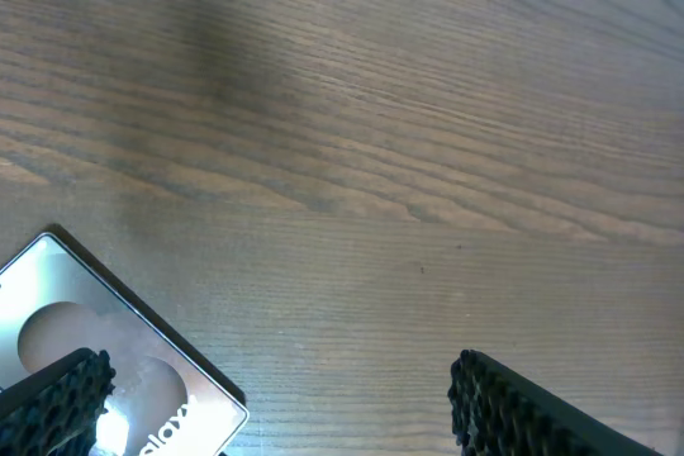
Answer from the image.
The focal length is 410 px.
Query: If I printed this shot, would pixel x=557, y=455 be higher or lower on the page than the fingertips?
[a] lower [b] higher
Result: [a]
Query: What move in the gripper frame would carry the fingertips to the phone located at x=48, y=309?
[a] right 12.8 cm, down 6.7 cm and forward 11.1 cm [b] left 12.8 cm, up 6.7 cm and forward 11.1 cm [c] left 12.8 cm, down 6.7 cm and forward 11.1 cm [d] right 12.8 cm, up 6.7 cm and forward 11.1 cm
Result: [c]
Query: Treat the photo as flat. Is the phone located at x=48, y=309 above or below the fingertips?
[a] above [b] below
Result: [a]
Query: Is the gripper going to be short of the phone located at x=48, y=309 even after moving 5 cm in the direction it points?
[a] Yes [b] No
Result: [a]
